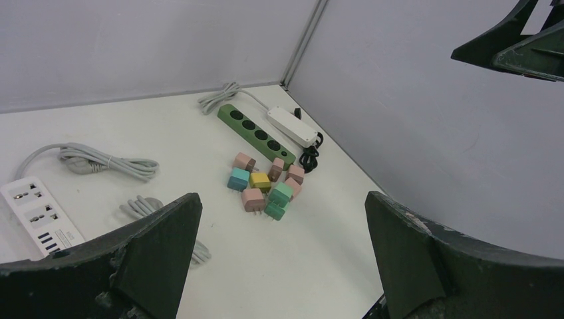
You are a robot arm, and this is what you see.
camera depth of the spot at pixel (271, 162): 75.0 cm
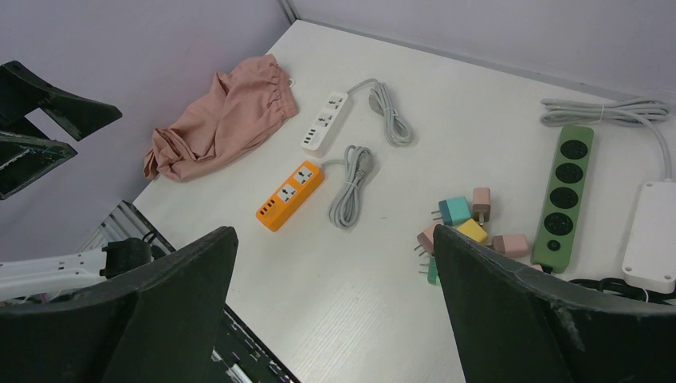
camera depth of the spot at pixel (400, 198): 64.8 cm
